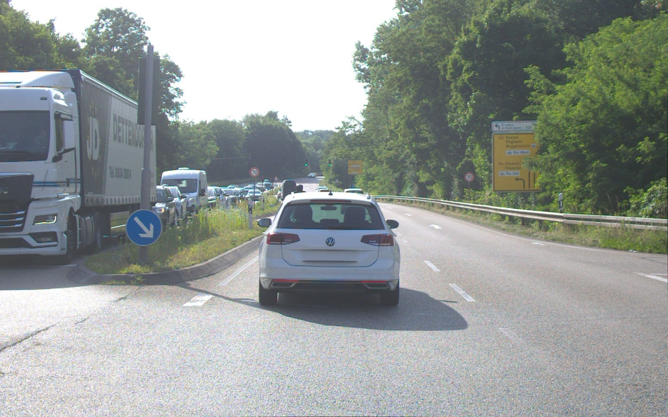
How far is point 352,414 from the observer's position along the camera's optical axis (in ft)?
26.5

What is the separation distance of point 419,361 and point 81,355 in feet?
9.88

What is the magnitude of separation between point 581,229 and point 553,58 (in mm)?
35023

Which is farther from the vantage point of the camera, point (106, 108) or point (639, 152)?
point (639, 152)

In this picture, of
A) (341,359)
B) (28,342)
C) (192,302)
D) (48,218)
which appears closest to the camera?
(341,359)

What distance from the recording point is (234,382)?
30.6ft

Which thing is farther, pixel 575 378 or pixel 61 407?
pixel 575 378

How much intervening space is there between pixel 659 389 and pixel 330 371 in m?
2.63

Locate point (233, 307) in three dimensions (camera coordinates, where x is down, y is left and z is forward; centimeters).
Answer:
(127, 123, 1485)

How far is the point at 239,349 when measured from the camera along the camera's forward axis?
10952 millimetres

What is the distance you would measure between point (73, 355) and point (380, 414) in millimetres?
3739

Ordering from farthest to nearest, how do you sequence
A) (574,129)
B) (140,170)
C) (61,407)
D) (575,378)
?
(574,129)
(140,170)
(575,378)
(61,407)

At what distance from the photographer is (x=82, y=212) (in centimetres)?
2440

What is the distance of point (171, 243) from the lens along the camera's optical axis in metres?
23.0

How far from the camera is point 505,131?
199 feet

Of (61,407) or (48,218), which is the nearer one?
(61,407)

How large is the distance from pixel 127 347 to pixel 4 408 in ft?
10.6

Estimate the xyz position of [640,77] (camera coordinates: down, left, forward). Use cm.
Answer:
(-470, -1151, 4442)

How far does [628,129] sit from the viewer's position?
44327 mm

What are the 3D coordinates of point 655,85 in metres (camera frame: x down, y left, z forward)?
(-4.39, -12.03, 44.26)

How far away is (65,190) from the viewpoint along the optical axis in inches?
893

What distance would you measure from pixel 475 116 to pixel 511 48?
15.5 ft

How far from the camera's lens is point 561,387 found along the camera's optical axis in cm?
917
